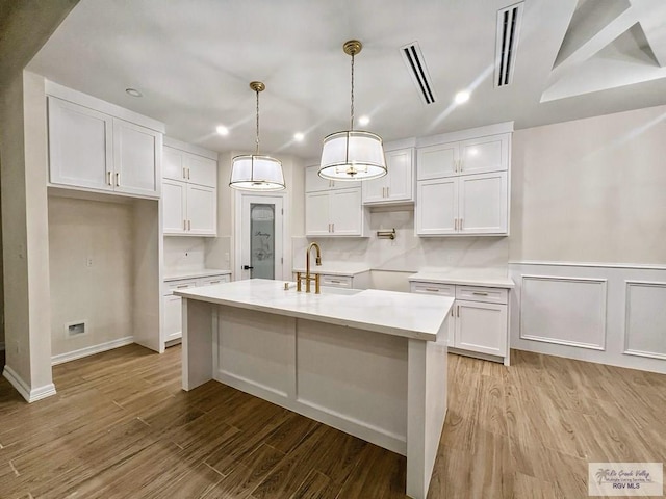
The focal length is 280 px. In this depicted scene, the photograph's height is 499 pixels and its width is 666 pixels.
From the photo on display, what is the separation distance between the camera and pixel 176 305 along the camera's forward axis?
11.7 ft

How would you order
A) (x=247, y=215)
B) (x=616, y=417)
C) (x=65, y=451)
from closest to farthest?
(x=65, y=451) → (x=616, y=417) → (x=247, y=215)

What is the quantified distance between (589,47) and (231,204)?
164 inches

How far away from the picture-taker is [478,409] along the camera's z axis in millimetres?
2289

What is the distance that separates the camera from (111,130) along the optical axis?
2844 millimetres

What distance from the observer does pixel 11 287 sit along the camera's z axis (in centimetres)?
266

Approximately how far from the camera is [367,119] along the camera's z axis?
3189 millimetres

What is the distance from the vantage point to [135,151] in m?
3.05

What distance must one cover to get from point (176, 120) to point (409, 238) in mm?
3289

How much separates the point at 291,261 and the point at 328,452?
10.1ft

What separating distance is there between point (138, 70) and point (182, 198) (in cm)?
182

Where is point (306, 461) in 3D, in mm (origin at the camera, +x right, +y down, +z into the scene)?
(-162, 1294, 1732)

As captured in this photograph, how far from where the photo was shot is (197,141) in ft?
12.7

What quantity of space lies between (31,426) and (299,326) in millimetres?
2025

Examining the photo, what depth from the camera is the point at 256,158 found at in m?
2.38

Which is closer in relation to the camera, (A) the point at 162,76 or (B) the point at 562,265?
(A) the point at 162,76

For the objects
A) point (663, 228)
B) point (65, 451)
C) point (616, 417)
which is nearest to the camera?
point (65, 451)

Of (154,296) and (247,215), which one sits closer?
(154,296)

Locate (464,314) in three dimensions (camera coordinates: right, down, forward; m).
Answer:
(1.52, 0.75, 3.28)

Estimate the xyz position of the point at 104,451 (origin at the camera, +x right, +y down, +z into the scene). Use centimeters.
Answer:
(-145, 129, 180)

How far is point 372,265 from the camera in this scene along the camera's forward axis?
4.40m

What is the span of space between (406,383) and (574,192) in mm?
3157

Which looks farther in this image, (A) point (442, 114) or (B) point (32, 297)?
(A) point (442, 114)
